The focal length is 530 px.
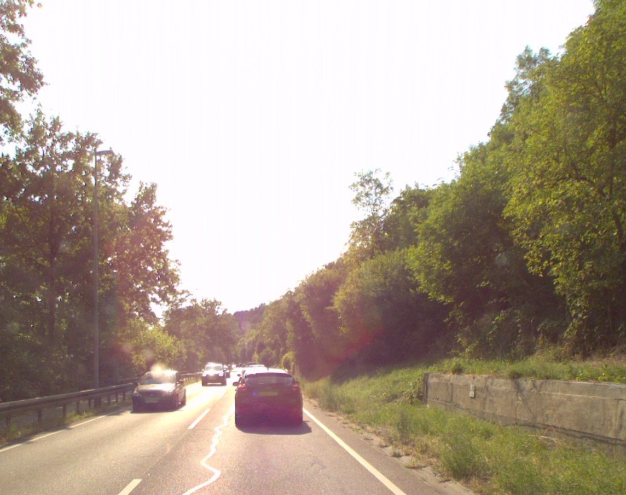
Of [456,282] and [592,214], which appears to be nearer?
[592,214]

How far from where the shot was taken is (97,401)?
65.7 ft

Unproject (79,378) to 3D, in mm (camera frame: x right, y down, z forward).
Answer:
(-12427, 6677, 26175)

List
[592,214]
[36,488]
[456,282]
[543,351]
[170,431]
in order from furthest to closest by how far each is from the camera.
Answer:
[456,282] → [543,351] → [170,431] → [592,214] → [36,488]

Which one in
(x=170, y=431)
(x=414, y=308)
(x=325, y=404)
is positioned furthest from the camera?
(x=414, y=308)

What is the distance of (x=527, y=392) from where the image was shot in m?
9.45

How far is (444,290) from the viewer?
19226 millimetres

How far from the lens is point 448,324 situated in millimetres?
23464

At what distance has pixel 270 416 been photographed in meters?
12.5

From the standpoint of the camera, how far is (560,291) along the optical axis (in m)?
13.1

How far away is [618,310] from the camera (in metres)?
11.5

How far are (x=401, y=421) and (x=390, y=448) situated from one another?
1.40 m

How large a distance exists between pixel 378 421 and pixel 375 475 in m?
6.04

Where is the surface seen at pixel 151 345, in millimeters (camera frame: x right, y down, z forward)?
(-14831, 8649, 46505)

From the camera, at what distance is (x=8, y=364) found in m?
18.4

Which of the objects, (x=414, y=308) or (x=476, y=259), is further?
(x=414, y=308)

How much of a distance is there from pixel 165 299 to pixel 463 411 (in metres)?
29.0

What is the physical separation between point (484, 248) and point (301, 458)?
1240 centimetres

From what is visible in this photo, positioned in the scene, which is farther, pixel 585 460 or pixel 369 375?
pixel 369 375

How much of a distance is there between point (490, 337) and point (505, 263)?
2.10 m

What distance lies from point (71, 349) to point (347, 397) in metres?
15.8

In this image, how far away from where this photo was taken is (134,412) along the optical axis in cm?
1744

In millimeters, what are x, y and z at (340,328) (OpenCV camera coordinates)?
(1530, 4776, 31976)
